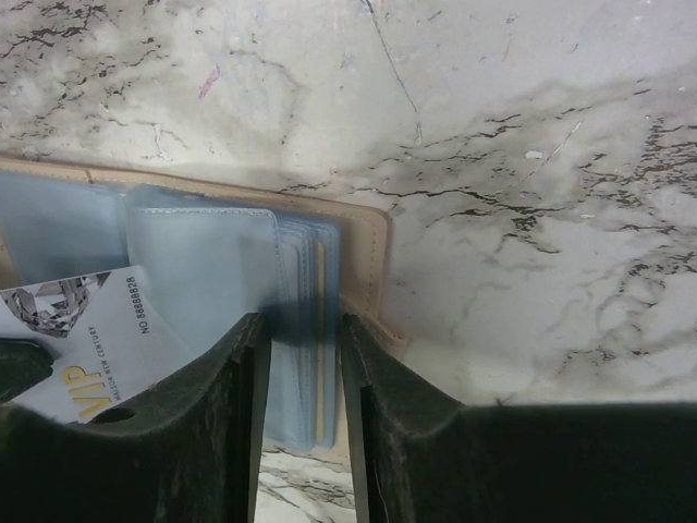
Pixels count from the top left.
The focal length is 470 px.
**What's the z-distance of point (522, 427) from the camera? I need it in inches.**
About 1.3 in from the camera.

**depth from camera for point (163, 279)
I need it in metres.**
Depth: 0.154 m.

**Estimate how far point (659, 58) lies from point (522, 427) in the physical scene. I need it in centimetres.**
It's about 10.3 cm.

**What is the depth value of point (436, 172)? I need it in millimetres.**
Estimated at 127 mm.

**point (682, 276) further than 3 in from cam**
yes

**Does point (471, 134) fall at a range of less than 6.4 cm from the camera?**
no

